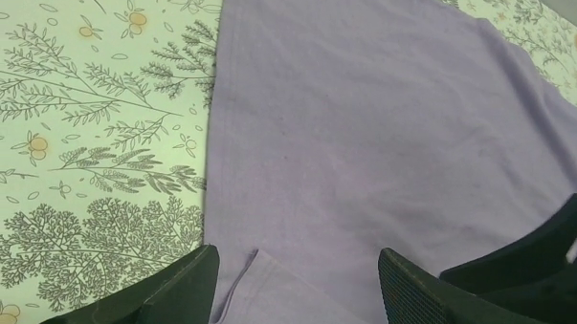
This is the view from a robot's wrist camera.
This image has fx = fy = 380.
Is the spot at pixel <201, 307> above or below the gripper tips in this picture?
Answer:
below
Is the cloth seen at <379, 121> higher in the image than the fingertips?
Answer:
yes
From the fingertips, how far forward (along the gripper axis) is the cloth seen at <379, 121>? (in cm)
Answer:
24.5 cm
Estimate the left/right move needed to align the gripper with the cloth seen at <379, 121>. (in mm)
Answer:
right: 85 mm
